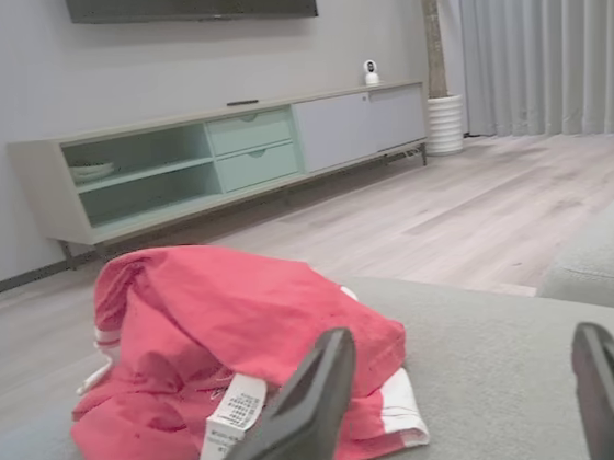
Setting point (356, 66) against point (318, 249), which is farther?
point (356, 66)

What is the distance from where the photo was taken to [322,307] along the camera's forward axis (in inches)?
13.90

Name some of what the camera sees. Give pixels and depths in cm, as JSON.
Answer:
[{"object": "garment", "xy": [213, 355], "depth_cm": 35.2}, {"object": "low TV cabinet", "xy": [213, 157], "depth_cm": 242.6}]

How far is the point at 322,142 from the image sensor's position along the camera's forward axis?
2773 mm

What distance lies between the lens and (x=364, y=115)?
2.95 meters

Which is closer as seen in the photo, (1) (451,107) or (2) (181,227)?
(2) (181,227)

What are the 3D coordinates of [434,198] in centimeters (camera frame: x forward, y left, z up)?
(250.7, -58.6, 15.4)

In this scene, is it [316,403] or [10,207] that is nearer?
[316,403]

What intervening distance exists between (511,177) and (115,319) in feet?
8.27

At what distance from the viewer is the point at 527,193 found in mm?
2283

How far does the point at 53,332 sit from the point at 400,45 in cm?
274.9

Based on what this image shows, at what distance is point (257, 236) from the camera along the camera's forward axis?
94.44 inches

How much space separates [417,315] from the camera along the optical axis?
0.48 meters

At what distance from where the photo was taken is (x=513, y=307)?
1.475 feet

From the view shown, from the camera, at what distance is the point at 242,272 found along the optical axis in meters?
0.39

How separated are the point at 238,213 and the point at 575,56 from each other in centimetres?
247.8

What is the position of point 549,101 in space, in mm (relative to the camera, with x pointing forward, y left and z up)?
(3720, -1714, 952)

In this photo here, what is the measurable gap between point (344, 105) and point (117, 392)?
256.5 cm
